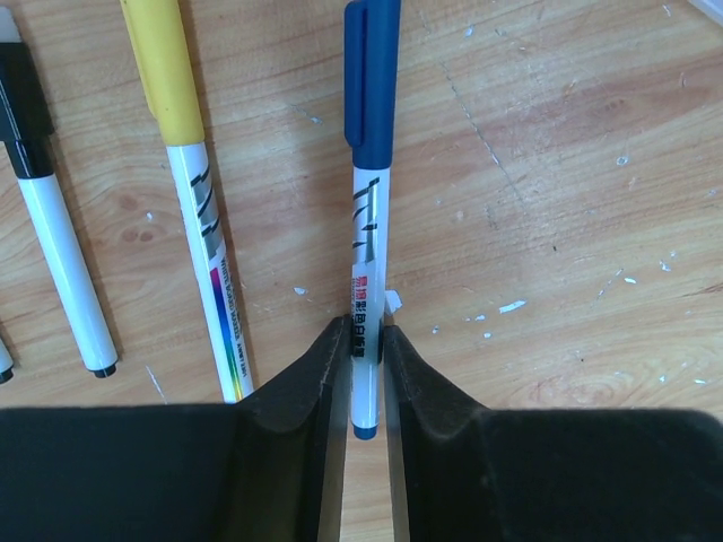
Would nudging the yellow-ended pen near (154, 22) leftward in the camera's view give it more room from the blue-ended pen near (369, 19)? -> yes
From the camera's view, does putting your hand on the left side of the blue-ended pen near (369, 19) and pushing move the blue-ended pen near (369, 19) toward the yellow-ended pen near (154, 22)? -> no
